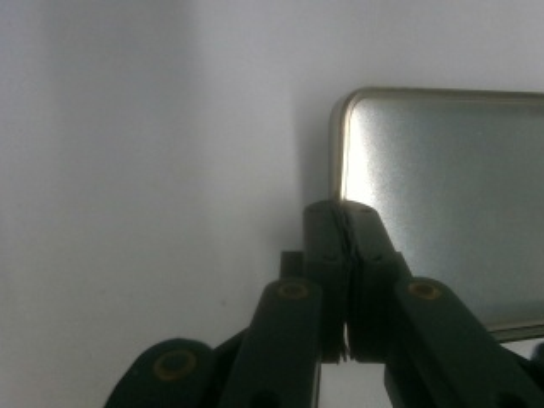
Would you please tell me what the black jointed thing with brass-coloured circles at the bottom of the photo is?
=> A gripper
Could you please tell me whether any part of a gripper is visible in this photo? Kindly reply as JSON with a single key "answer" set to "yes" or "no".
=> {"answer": "yes"}
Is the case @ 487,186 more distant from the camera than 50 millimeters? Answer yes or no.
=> yes
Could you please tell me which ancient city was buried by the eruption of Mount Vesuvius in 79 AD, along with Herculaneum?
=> Pompeii
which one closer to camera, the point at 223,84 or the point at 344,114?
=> point at 344,114
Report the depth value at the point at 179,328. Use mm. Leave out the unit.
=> 119
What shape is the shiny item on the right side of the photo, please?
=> Rectangular with rounded corners
